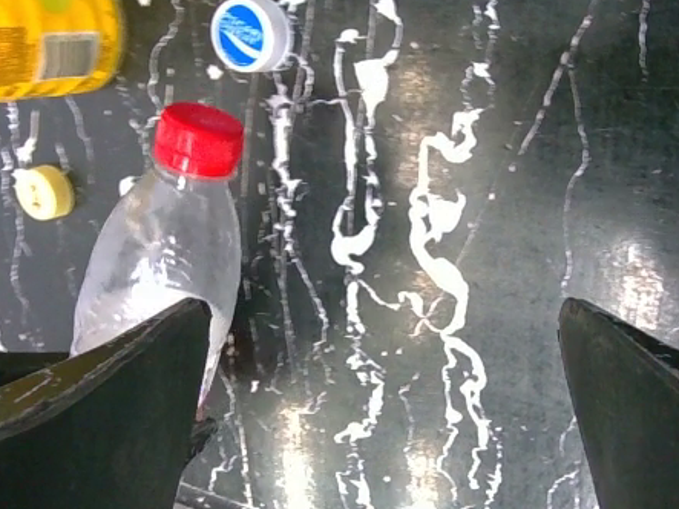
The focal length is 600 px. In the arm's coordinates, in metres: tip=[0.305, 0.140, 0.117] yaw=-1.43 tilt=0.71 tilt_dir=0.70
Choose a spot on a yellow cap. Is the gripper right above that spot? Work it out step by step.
Yellow cap: pixel (45, 193)
Going straight down, the gripper lands at: (500, 218)
Offset right in the picture ≈ -0.253 m
Offset up in the picture ≈ -0.007 m (as if seen from straight overhead; perspective puts the point's pixel above the landing spot)
Picture right, in the arm's axes = (cos(yaw), sin(yaw)) = (cos(-1.43), sin(-1.43)) = (0.140, -0.990)
Picture up, in the arm's axes = (-sin(yaw), cos(yaw)) = (0.990, 0.140)
Move = offset right × picture right + offset up × picture up = -0.253 × (0.140, -0.990) + (-0.007) × (0.990, 0.140) = (-0.042, 0.249) m
Target = tip + move = (0.305, 0.140) + (-0.042, 0.249) = (0.263, 0.389) m
Distance to move = √((-0.042)² + 0.249²) = 0.253 m
Lined up (within 0.02 m)? 0.253 ≥ 0.02, so no
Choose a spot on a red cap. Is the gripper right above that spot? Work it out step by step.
Red cap: pixel (198, 143)
Going straight down, the gripper lands at: (500, 218)
Offset right in the picture ≈ -0.097 m
Offset up in the picture ≈ 0.033 m
Picture right, in the arm's axes = (cos(yaw), sin(yaw)) = (cos(-1.43), sin(-1.43)) = (0.140, -0.990)
Picture up, in the arm's axes = (-sin(yaw), cos(yaw)) = (0.990, 0.140)
Move = offset right × picture right + offset up × picture up = -0.097 × (0.140, -0.990) + 0.033 × (0.990, 0.140) = (0.019, 0.101) m
Target = tip + move = (0.305, 0.140) + (0.019, 0.101) = (0.324, 0.241) m
Distance to move = √(0.019² + 0.101²) = 0.103 m
Lined up (within 0.02 m)? 0.103 ≥ 0.02, so no
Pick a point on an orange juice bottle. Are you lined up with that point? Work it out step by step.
Orange juice bottle: pixel (5, 17)
Going straight down, the gripper lands at: (500, 218)
Offset right in the picture ≈ -0.181 m
Offset up in the picture ≈ 0.080 m
Picture right, in the arm's axes = (cos(yaw), sin(yaw)) = (cos(-1.43), sin(-1.43)) = (0.140, -0.990)
Picture up, in the arm's axes = (-sin(yaw), cos(yaw)) = (0.990, 0.140)
Move = offset right × picture right + offset up × picture up = -0.181 × (0.140, -0.990) + 0.080 × (0.990, 0.140) = (0.054, 0.190) m
Target = tip + move = (0.305, 0.140) + (0.054, 0.190) = (0.359, 0.330) m
Distance to move = √(0.054² + 0.190²) = 0.198 m
Lined up (within 0.02 m)? 0.198 ≥ 0.02, so no
